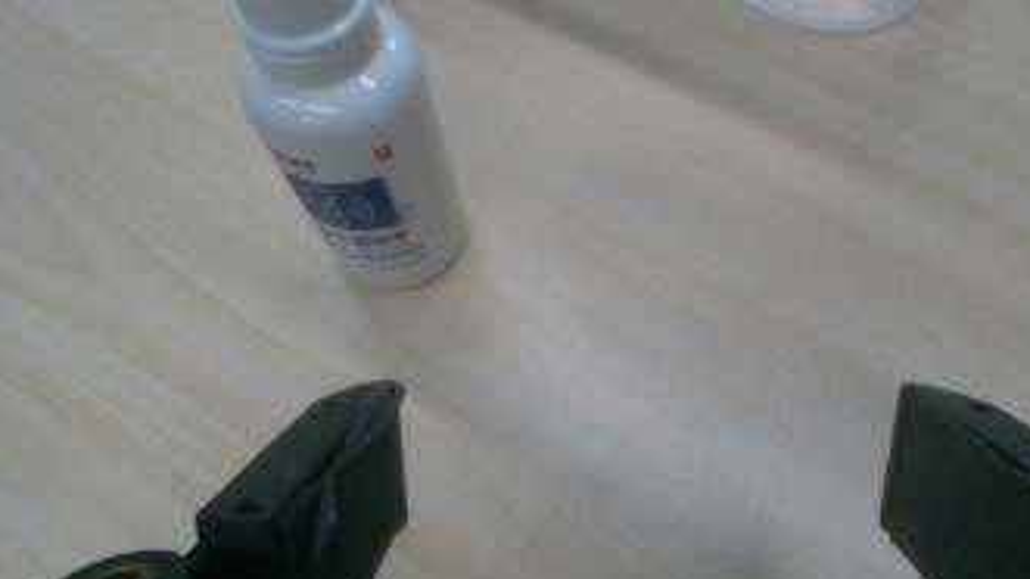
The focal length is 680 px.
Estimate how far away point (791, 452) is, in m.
0.14
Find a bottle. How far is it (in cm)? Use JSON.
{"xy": [350, 147], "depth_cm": 10.8}
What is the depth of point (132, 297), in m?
0.15
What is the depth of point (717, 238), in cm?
15.5
